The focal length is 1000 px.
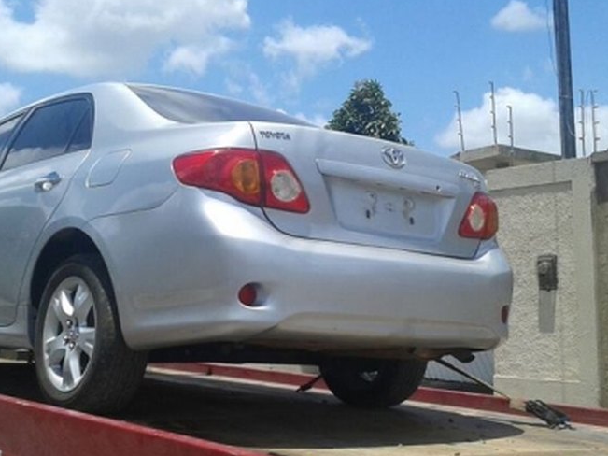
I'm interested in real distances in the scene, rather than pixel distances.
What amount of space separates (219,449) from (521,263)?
877 centimetres

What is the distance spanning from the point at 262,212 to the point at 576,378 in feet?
25.3

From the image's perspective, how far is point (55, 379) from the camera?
3994 millimetres

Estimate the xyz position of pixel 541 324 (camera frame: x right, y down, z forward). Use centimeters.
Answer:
(254, 103, 1081)

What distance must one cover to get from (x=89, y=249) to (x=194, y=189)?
74 centimetres

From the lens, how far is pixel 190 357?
414 centimetres

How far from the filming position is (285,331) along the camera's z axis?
345 centimetres

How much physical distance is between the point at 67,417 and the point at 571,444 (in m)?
2.00

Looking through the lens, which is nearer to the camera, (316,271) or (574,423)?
(316,271)

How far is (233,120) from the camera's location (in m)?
4.36

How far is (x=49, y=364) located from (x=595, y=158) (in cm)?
759

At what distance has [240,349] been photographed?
3.96 meters

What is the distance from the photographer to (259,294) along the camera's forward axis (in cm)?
341

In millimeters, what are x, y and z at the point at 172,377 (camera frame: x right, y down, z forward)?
(-868, 987, 6569)

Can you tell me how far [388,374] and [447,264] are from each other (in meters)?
1.15

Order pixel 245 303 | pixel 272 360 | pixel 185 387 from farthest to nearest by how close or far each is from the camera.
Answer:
pixel 185 387 → pixel 272 360 → pixel 245 303

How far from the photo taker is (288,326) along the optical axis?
11.3ft

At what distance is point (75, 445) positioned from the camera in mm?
3343

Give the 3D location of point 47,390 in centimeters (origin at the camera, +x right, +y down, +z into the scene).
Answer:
(-103, 65, 400)

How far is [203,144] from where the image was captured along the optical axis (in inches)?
142

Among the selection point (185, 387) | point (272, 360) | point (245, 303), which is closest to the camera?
point (245, 303)

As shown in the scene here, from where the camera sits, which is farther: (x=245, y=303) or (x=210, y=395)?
(x=210, y=395)

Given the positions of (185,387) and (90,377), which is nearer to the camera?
(90,377)
